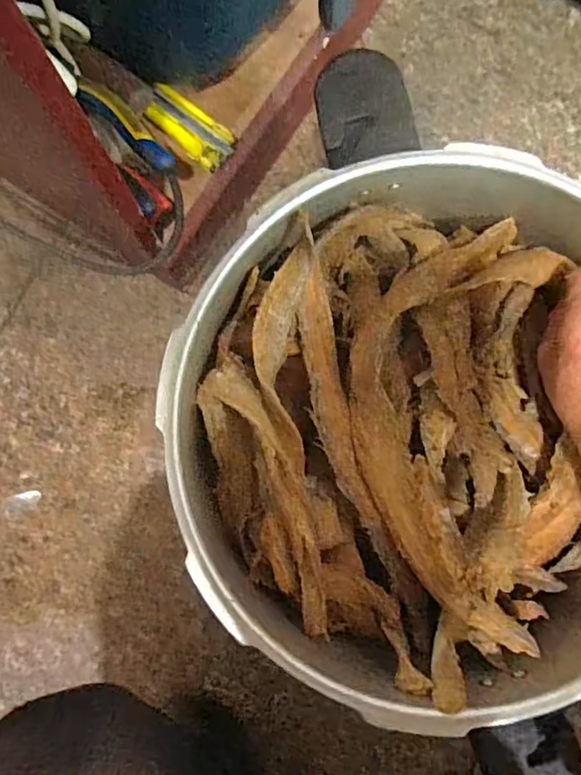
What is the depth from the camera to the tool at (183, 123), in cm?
46.4
